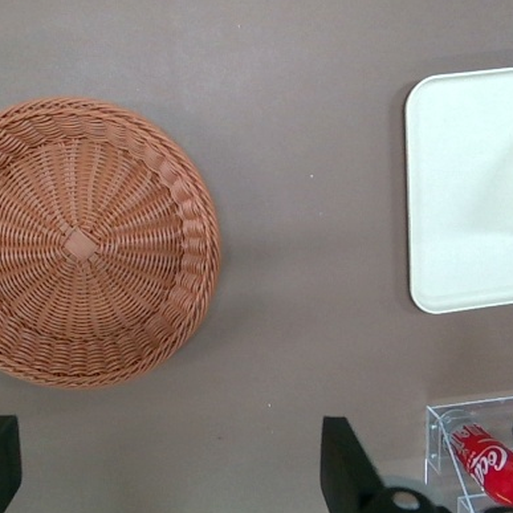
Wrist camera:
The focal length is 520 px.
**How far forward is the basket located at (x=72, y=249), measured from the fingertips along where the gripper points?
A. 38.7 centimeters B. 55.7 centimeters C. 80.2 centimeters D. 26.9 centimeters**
A

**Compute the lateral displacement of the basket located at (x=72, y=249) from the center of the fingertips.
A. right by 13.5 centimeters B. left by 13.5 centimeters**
B

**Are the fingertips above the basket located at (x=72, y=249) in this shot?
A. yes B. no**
B

